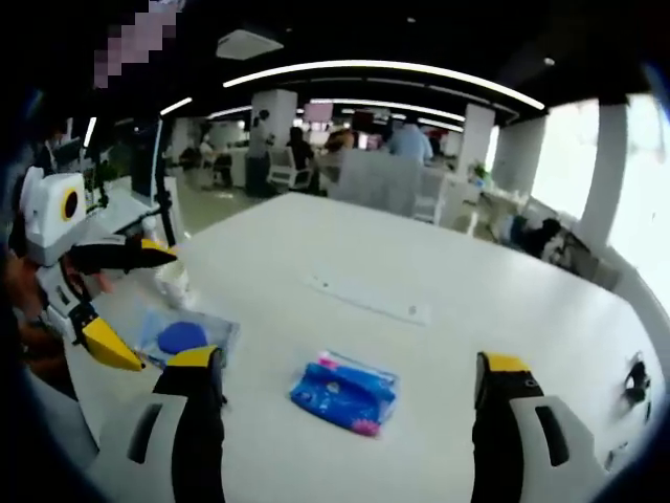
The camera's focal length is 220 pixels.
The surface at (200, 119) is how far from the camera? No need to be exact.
3.9 metres
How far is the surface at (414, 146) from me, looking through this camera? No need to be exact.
2.1 metres
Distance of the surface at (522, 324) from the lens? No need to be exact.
0.4 metres
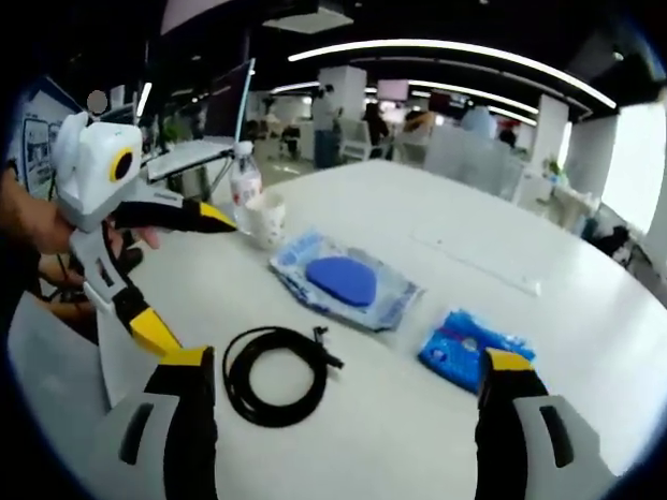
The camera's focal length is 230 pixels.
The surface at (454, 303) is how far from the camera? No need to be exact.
0.3 metres
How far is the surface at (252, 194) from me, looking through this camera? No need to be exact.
0.4 metres
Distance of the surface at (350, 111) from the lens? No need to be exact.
4.2 metres
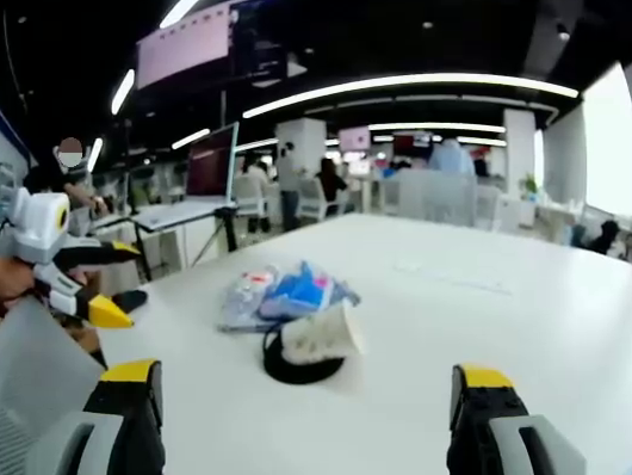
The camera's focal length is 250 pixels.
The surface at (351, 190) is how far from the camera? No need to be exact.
3.4 metres
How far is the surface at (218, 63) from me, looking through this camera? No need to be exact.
0.6 metres
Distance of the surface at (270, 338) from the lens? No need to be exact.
0.3 metres
